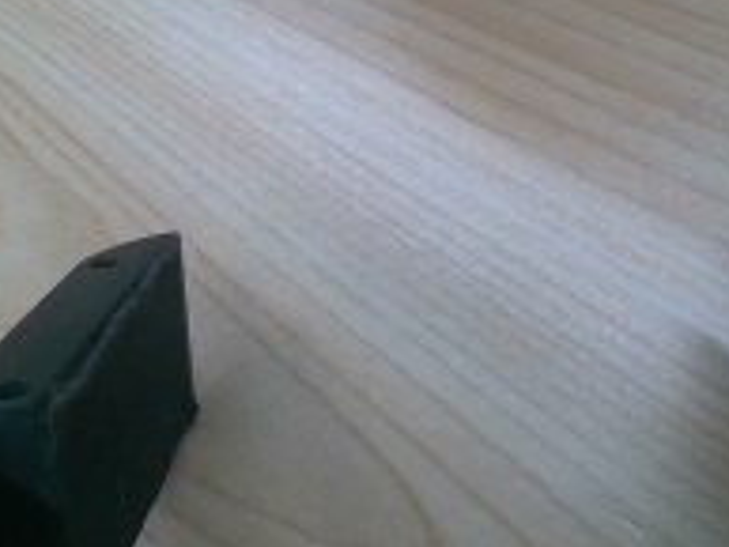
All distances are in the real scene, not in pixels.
[request] How far from pixel (x=428, y=186) is pixel (x=508, y=360)?
[reply] 0.030 metres
[request] Kindly provide the distance between pixel (x=213, y=292) and pixel (x=485, y=164).
[reply] 0.045 metres
[request] What depth does the camera see pixel (x=213, y=292) at?
[reply] 0.118 metres
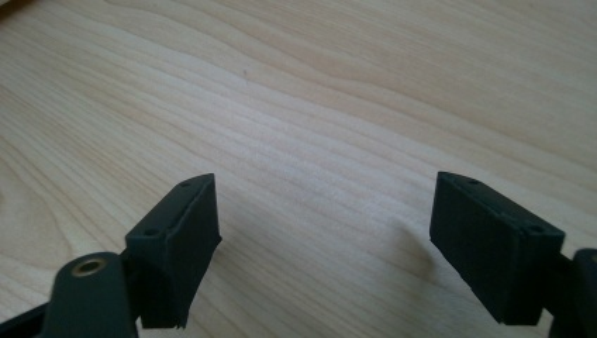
[request] How far from pixel (x=358, y=241) is pixel (x=21, y=100)?
[reply] 0.163 metres
[request] Kindly provide the distance between pixel (x=461, y=317) and pixel (x=85, y=40).
[reply] 0.212 metres
[request] What depth does the camera see pixel (x=358, y=241) at?
[reply] 0.113 metres
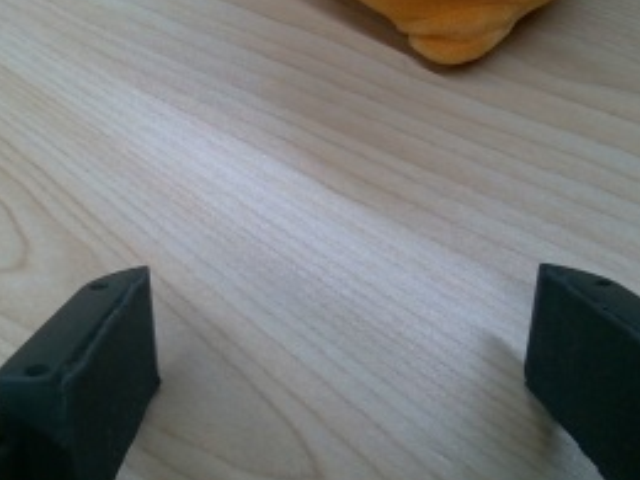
[request] How far from pixel (x=483, y=16) is pixel (x=249, y=225)?
[reply] 0.079 metres
[request] Kindly provide the distance between pixel (x=168, y=407) and pixel (x=25, y=387).
[reply] 0.049 metres
[request] What depth does the camera see pixel (x=481, y=444) at?
[reply] 0.102 metres
